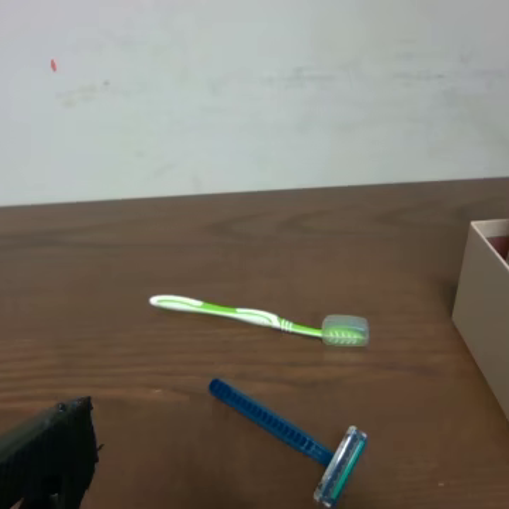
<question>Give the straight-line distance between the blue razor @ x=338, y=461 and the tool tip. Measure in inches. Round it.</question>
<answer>7 in</answer>
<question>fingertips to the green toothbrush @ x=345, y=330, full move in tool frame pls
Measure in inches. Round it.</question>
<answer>1 in to the right; 5 in down; 9 in forward</answer>
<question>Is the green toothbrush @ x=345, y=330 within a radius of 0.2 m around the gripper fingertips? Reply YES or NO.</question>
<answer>NO</answer>
